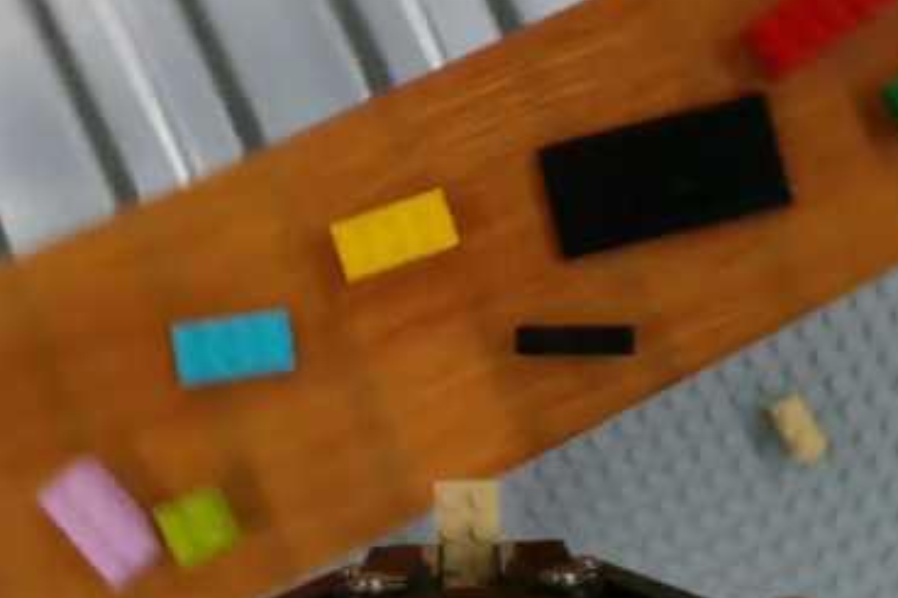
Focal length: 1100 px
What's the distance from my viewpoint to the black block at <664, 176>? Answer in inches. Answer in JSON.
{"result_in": 11.8}
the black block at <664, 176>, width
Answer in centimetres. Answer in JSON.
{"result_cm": 3.1}
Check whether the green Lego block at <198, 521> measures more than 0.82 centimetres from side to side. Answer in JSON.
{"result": true}
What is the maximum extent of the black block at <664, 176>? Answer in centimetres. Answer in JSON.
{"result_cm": 6.3}
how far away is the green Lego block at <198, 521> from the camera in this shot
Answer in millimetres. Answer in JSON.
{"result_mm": 302}
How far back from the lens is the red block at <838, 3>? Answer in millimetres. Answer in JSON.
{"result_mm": 291}
